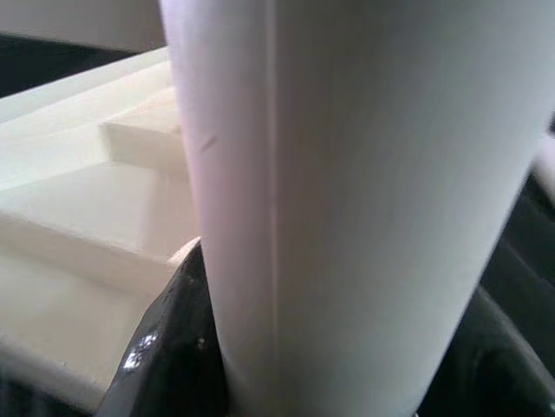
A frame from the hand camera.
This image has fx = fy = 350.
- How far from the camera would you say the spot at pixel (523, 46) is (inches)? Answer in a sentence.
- From the lens, the spot at pixel (523, 46) is about 1.8 in away.
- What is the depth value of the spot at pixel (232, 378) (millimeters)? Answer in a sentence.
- The camera sees the spot at pixel (232, 378) at a depth of 61 mm.
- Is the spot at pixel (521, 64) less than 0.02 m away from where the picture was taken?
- nope
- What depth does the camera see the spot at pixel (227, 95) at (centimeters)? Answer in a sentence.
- The spot at pixel (227, 95) appears at a camera distance of 5.2 cm.
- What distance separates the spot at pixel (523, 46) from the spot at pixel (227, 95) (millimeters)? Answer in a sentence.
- Taking depth into account, the spot at pixel (523, 46) and the spot at pixel (227, 95) are 40 mm apart.
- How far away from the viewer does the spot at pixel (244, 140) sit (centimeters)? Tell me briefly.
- The depth of the spot at pixel (244, 140) is 5.4 cm.
